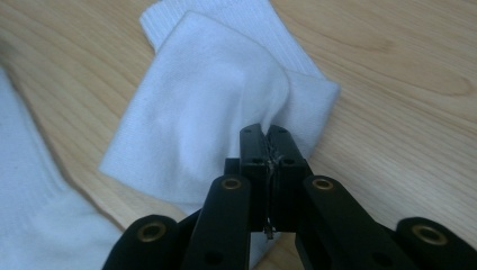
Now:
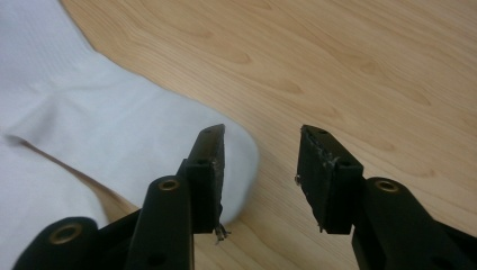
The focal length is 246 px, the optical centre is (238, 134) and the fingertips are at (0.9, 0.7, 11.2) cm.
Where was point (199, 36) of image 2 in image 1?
[372, 50]
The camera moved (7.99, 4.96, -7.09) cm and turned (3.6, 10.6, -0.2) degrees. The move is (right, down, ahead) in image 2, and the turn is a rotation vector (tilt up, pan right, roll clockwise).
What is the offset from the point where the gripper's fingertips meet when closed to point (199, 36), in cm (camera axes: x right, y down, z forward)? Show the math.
Same point in image 1: (372, 50)
Lens distortion: small
Corrected for the turn = (372, 50) rotated by (-3.6, -10.6, 0.2) degrees = (316, 73)
Disparity in x = 316 - 199 = 117 px
Pixels from centre = 316 - 238 = 78 px
Depth = (focal length * move right - pixels from centre * move ahead) / disparity = (246 * 7.99 - 78 * (-7.09)) / 117 = (1965.54 - (-553.02)) / 117 = 2518.56 / 117 = 21.5 cm
Right of the camera = (x - centre x) * depth / focal length = (199 - 238) * 21.5 / 246 = -3.4 cm
Down from the camera = (y - centre y) * depth / focal length = (36 - 134) * 21.5 / 246 = -8.6 cm
From the fingertips = (right, down, depth) - fingertips = (-3.4, -8.6, 21.5) - (0.9, 0.7, 11.2) = (-4.3, -9.3, 10.3) cm
Would the fingertips close on that exact spot? no
